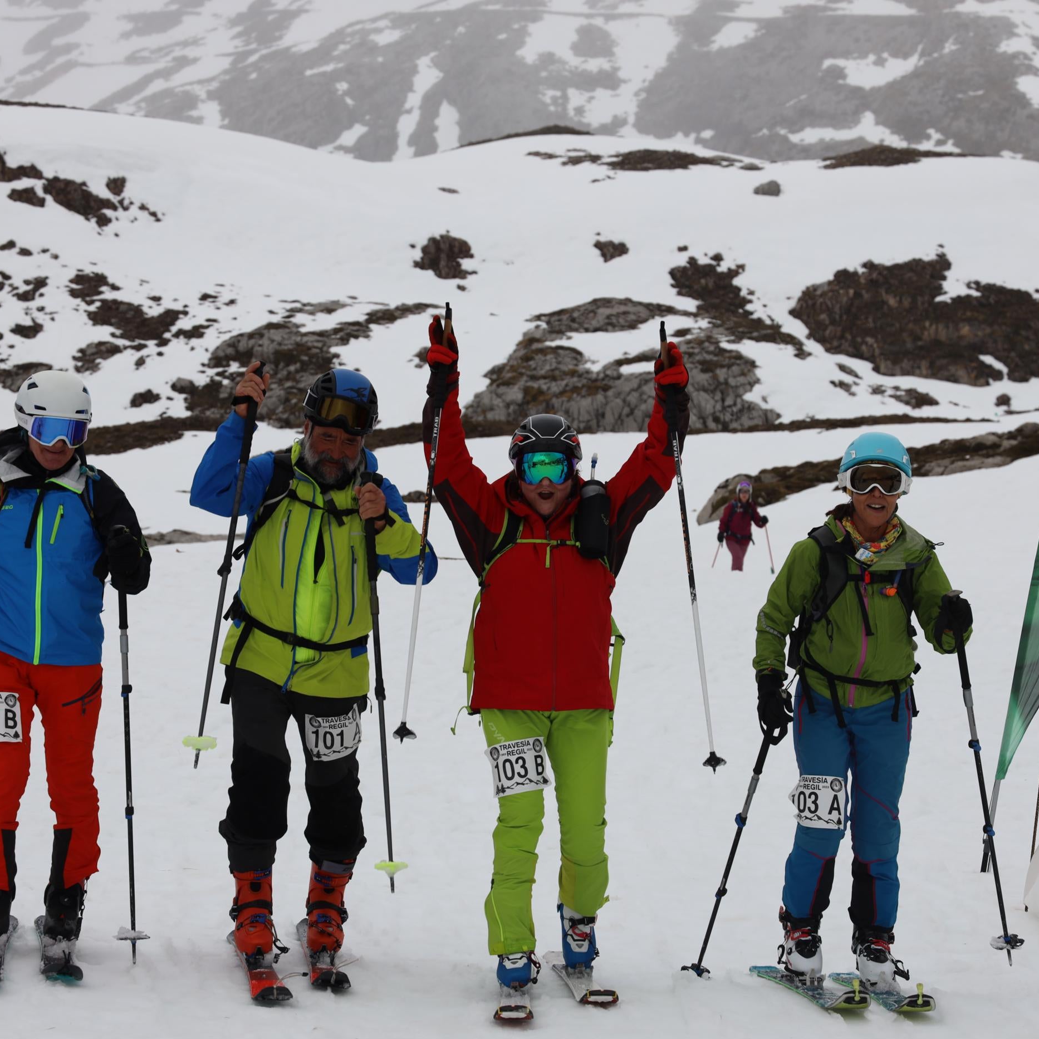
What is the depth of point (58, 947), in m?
4.945
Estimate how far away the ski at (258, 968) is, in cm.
490.6
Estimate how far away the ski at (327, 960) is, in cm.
516.0
